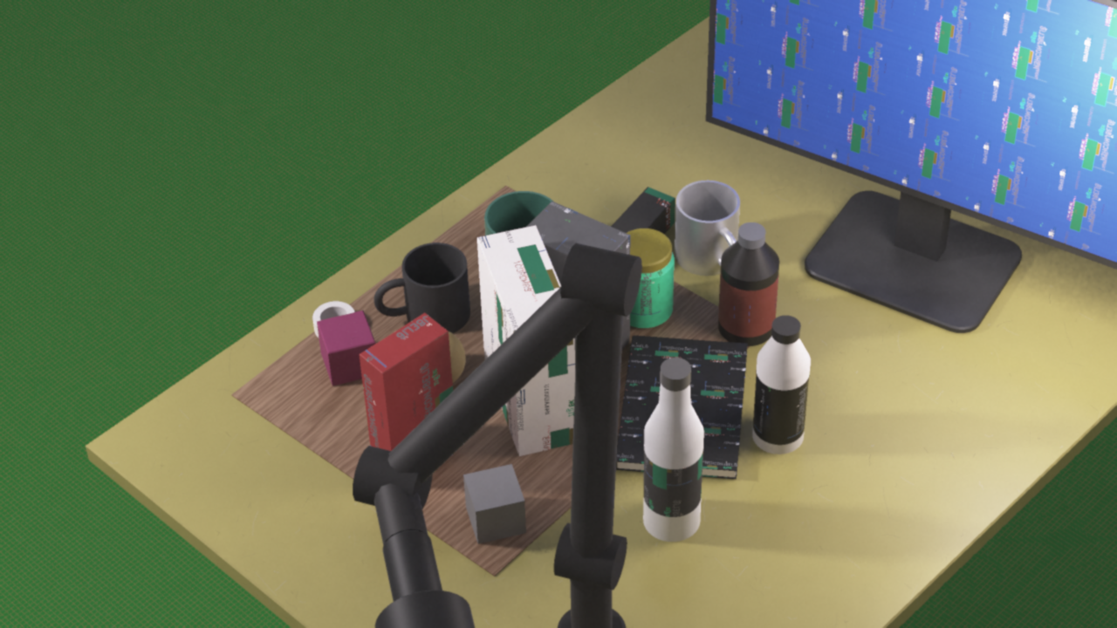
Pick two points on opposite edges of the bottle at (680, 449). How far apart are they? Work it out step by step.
Actual size ≈ 5.9 cm
Edges: (644, 449), (702, 450)
Apparent size = √((702 − 644)² + (450 − 449)²) = 58 px
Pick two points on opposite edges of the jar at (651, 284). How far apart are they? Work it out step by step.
Actual size ≈ 11.4 cm
Edges: (649, 228), (653, 327)
Apparent size = √((653 − 649)² + (327 − 228)²) = 99 px
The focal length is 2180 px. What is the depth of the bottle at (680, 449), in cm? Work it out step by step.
Distance = focal length × actual size ÷ apparent size = 2180 × 5.9 ÷ 58 = 221.8 cm
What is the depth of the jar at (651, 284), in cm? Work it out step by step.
Distance = focal length × actual size ÷ apparent size = 2180 × 11.4 ÷ 99 = 251.0 cm
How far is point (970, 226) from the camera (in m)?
2.60
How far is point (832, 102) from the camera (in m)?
2.47
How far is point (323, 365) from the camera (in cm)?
246.4
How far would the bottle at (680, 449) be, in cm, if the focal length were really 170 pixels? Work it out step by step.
Distance = focal length × actual size ÷ apparent size = 170 × 5.9 ÷ 58 = 17.3 cm
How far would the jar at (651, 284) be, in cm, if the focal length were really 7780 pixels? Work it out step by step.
Distance = focal length × actual size ÷ apparent size = 7780 × 11.4 ÷ 99 = 895.9 cm
